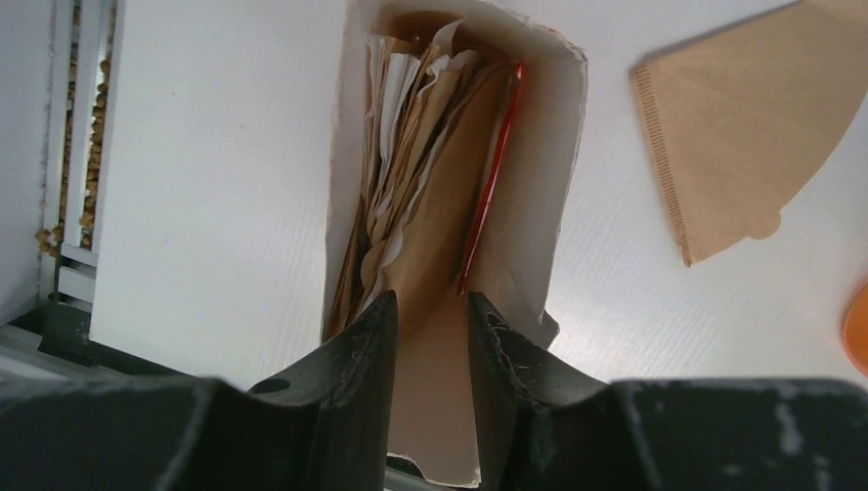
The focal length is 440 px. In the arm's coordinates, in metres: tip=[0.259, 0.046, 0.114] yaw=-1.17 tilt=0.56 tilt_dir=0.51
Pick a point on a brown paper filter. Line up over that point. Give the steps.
Brown paper filter: at (751, 97)
Spot straight below the gripper: (446, 219)
Offset right in the picture: about 0.151 m
Offset up in the picture: about 0.064 m
Picture right, in the arm's axes = (cos(yaw), sin(yaw)) = (cos(-1.17), sin(-1.17)) = (0.390, -0.921)
Picture up, in the arm's axes = (-sin(yaw), cos(yaw)) = (0.921, 0.390)
Move = offset right * picture right + offset up * picture up = 0.151 * (0.390, -0.921) + 0.064 * (0.921, 0.390) = (0.118, -0.114) m
Target = tip + move = (0.259, 0.046) + (0.118, -0.114) = (0.377, -0.068) m
Length of the move = sqrt(0.118^2 + (-0.114)^2) = 0.164 m
Lined up to begin with (within 0.02 m)? 0.164 >= 0.02, so no
